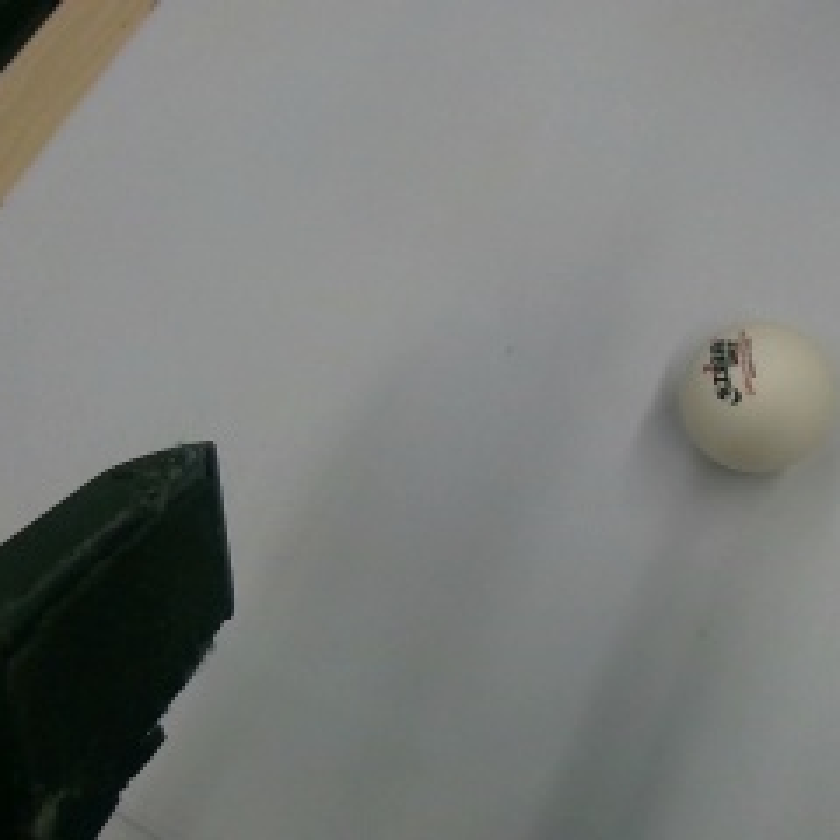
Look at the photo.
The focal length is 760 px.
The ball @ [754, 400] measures 4.0 cm across.
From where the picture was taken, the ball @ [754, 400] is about 18.9 cm away.
